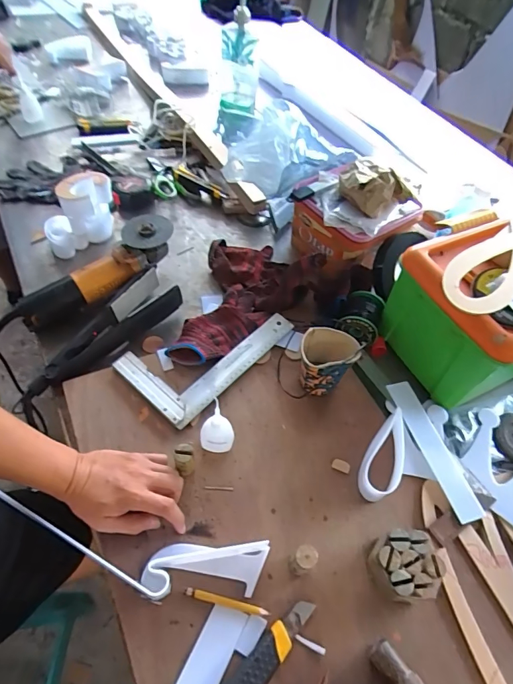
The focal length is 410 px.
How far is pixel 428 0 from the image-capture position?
1.827m

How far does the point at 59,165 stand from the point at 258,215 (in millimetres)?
454

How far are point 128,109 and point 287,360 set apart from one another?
817 mm

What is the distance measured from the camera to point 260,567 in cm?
49.2

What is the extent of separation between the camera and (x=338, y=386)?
2.054 ft

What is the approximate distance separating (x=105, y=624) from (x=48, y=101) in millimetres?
1301

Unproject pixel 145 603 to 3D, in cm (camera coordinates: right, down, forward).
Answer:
(-12.4, 29.3, 46.3)

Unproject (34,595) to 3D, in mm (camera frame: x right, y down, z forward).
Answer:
(-321, 366, 597)

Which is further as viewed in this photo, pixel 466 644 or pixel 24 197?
pixel 24 197

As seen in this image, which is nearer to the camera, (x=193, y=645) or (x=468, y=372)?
(x=193, y=645)

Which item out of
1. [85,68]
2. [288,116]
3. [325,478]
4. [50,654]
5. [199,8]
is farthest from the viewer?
[199,8]

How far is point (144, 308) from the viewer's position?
66.2 centimetres

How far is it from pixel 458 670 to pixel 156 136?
1076mm

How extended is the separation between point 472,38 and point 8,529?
232.7cm

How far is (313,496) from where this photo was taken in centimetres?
54.4

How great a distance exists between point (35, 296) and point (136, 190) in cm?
32.8

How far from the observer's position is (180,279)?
0.768m

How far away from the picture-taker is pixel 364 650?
17.81 inches

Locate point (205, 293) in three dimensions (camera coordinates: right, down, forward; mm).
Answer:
(-92, -89, 753)

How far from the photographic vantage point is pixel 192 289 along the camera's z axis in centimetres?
76.1

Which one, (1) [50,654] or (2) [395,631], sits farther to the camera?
(1) [50,654]

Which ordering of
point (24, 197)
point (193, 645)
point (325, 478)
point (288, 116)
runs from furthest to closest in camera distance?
point (24, 197) > point (288, 116) > point (325, 478) > point (193, 645)

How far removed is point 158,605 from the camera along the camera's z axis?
462 millimetres
